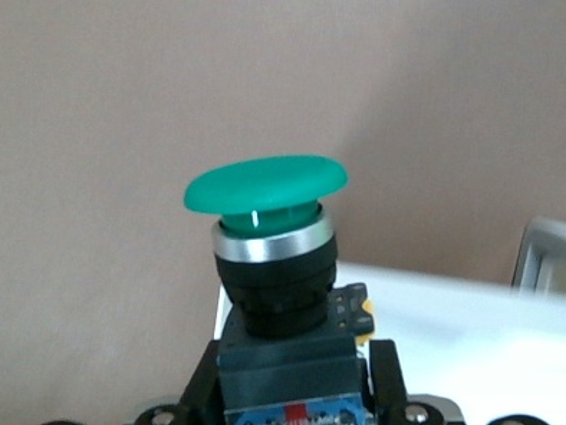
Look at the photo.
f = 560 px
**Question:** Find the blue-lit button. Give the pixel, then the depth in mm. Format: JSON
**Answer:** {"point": null, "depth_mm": null}

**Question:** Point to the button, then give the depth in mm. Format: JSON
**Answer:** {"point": [283, 306], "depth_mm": 132}

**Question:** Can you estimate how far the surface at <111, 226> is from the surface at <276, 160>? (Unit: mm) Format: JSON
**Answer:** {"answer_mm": 187}

